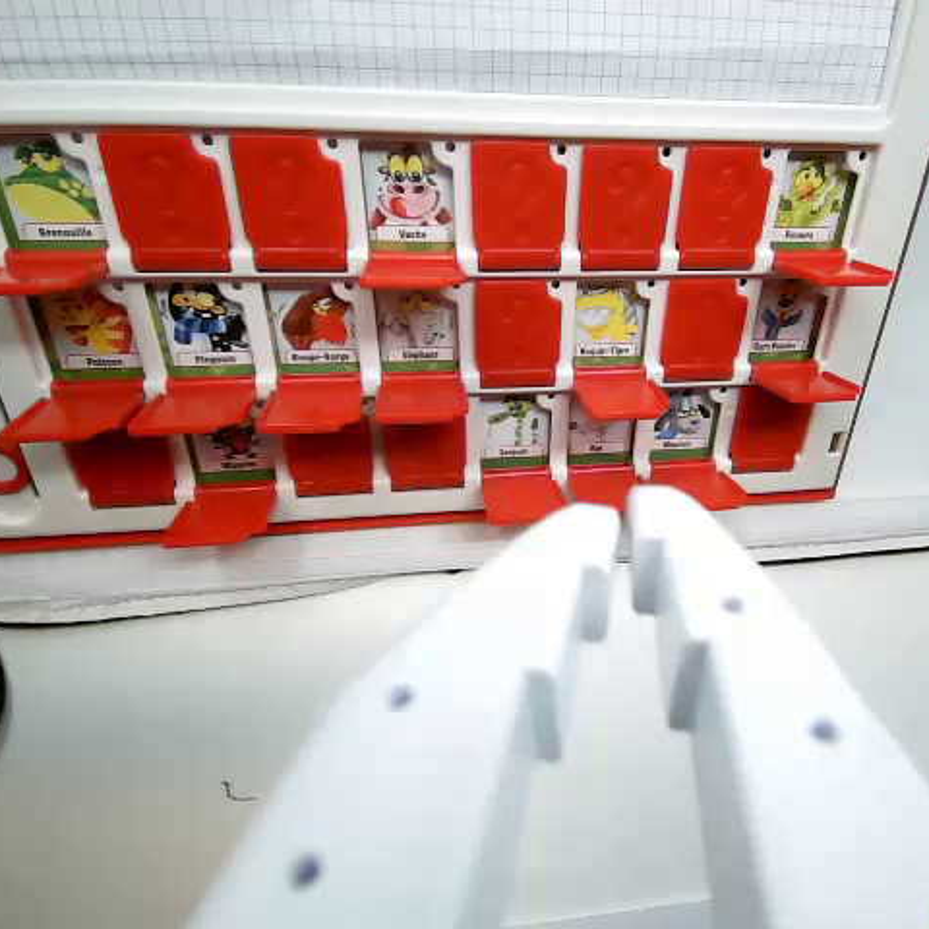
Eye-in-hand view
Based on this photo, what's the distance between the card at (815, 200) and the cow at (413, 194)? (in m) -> About 0.128 meters.
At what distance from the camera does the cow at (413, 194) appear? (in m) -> Estimated at 0.194 meters.
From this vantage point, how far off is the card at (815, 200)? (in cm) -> Approximately 21.7 centimeters.
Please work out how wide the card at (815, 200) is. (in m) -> Looks like 0.024 meters.
